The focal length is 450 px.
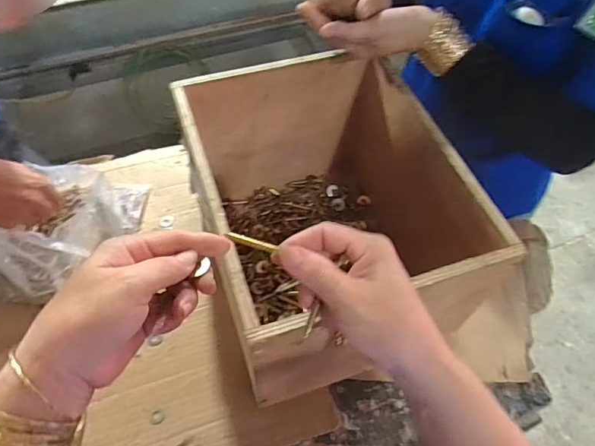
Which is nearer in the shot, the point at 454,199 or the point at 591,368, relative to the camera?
the point at 454,199

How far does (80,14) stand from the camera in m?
1.36

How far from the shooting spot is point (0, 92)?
5.667 feet

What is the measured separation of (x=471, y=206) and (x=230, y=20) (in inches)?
54.96

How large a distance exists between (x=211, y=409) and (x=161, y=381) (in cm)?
7.3

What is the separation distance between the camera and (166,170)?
2.465 feet

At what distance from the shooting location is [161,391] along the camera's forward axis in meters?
0.56

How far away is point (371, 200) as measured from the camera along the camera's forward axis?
2.296 feet

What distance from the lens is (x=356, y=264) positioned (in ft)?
0.97

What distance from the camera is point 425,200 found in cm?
54.8

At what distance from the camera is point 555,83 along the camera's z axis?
510mm

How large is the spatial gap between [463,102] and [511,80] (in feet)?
0.20

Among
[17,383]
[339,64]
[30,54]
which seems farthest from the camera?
[30,54]

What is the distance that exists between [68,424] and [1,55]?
142.4 centimetres

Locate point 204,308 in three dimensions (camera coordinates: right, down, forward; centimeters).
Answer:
(-12.7, 11.7, 61.5)

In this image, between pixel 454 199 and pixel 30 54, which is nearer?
pixel 454 199

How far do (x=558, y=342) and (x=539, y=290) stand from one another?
100.5 centimetres

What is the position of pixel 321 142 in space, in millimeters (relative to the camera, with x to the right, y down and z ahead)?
(38, -125, 698)

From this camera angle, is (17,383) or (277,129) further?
(277,129)

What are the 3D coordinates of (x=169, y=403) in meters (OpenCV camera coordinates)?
(-0.157, 0.222, 0.552)

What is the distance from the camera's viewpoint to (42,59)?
140.8 centimetres

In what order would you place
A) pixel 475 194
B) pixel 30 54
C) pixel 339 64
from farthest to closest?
pixel 30 54, pixel 339 64, pixel 475 194

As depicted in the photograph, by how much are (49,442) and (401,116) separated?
467mm
